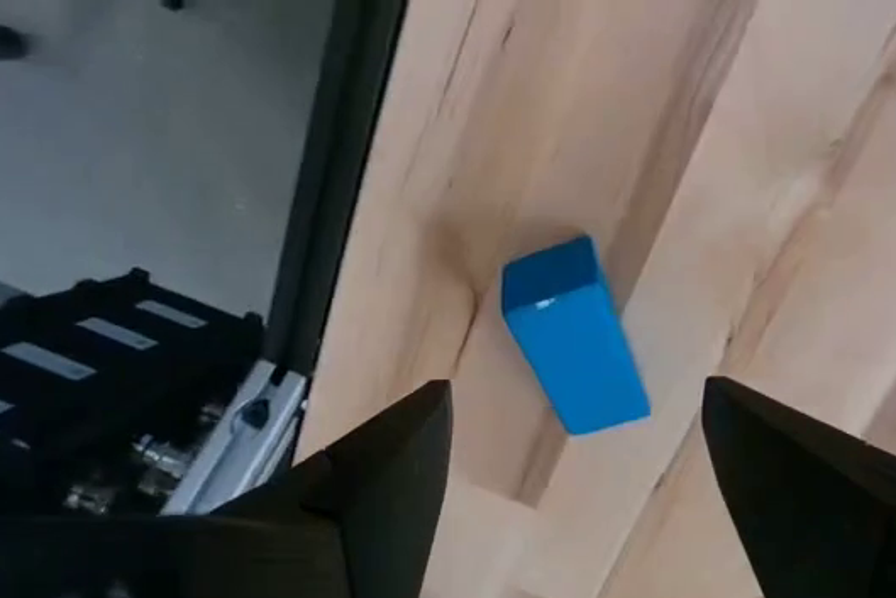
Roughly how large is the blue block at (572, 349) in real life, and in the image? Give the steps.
Actual size: about 6.3 cm
Opposite edges: (538, 252), (601, 429)
Size in pixels = sqrt((601 - 538)^2 + (429 - 252)^2) = 188 px
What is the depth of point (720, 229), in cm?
16.7
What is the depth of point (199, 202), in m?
0.73
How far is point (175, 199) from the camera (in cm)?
73.9
